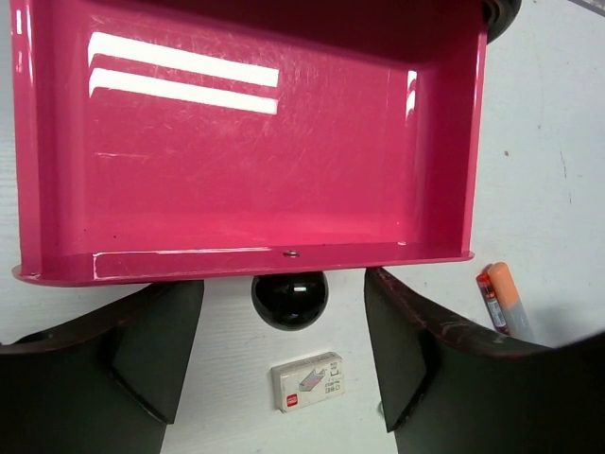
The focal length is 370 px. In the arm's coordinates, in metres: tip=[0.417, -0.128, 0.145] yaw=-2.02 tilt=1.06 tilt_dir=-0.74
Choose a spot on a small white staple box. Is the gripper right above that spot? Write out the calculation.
Small white staple box: at (312, 380)
Spot straight below the gripper: (282, 272)
Gap right in the picture ≈ 0.079 m
Gap up in the picture ≈ -0.082 m
Picture right, in the arm's axes = (cos(yaw), sin(yaw)) = (cos(-2.02), sin(-2.02)) = (-0.434, -0.901)
Picture up, in the arm's axes = (-sin(yaw), cos(yaw)) = (0.901, -0.434)
Move = gap right × picture right + gap up × picture up = 0.079 × (-0.434, -0.901) + (-0.082) × (0.901, -0.434) = (-0.108, -0.036) m
Target = tip + move = (0.417, -0.128) + (-0.108, -0.036) = (0.309, -0.164) m
Distance to move = √((-0.108)² + (-0.036)²) = 0.114 m
Lined up (within 0.02 m)? 0.114 ≥ 0.02, so no
